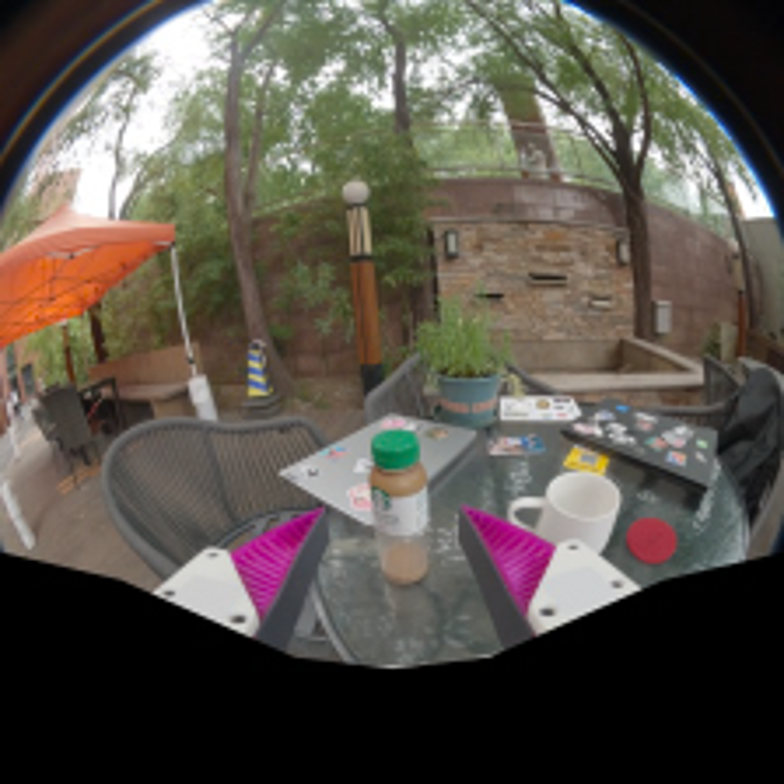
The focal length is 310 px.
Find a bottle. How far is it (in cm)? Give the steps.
Pixel: (397, 481)
Endpoints: (375, 509), (424, 504)
Span in the image = sqrt((424 - 375)^2 + (509 - 504)^2) = 49 px
Actual span: about 4.3 cm
Distance from the camera = focal length * actual span / span in the image = 310 * 4.3 / 49 = 27.2 cm
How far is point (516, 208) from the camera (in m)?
2.97
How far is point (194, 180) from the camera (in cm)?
227.5
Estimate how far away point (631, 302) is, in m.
3.02
